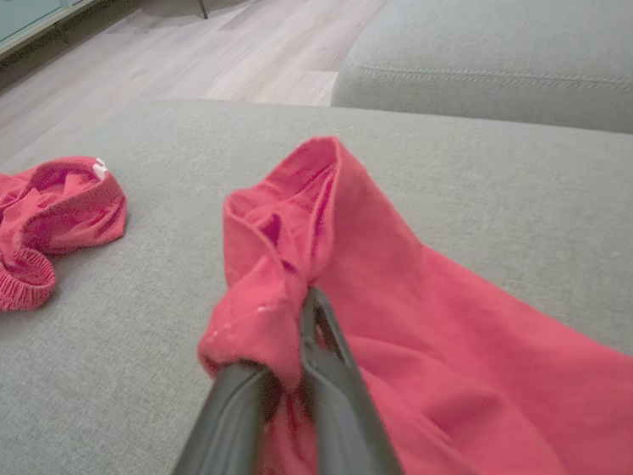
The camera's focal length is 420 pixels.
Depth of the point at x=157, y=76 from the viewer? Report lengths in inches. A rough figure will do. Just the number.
62
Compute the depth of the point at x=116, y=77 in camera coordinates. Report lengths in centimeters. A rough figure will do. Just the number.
163
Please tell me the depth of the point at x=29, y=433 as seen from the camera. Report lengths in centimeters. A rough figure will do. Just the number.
22
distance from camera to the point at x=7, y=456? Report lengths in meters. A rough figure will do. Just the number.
0.21
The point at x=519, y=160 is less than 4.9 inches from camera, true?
no
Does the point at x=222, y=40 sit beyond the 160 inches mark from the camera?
no
